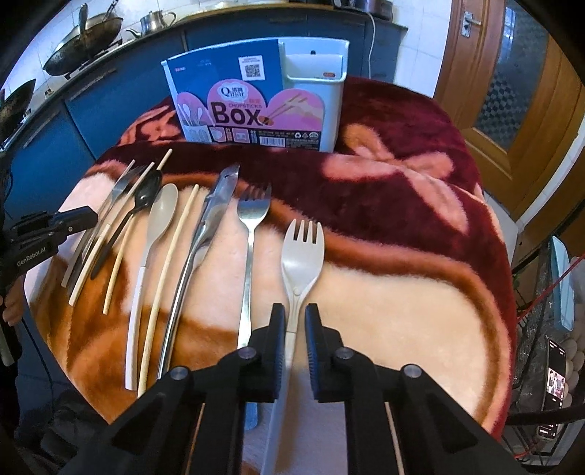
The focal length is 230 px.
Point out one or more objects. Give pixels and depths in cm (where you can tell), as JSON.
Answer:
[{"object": "pale plastic fork", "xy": [302, 249], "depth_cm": 14.1}, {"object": "plush blanket", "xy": [402, 311], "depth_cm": 12.3}, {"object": "beige spoon", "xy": [163, 216], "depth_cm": 16.1}, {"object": "metal fork", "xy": [252, 216], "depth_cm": 15.4}, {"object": "phone", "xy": [556, 380]}, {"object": "pale blue utensil box", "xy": [256, 99], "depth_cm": 16.3}]

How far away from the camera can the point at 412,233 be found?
0.493 feet

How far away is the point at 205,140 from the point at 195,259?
0.163 meters

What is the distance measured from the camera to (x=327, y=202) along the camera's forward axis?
0.167 m

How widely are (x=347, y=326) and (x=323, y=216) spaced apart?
79mm

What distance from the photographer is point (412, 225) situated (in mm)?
154

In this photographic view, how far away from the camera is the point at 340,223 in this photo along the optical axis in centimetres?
15.6

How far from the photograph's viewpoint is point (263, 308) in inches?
5.05

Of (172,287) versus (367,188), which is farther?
(367,188)

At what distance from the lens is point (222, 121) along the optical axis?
192 millimetres

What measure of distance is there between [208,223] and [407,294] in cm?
14.7

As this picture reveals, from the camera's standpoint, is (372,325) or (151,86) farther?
(151,86)

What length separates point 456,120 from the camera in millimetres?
882

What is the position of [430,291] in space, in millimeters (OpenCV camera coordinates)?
(91, 25, 127)

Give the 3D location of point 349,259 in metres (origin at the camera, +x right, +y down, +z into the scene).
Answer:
(0.036, 0.004, 0.142)

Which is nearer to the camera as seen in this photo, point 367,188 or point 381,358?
point 381,358

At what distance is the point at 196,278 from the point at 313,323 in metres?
0.086

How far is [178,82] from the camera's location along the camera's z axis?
156 mm
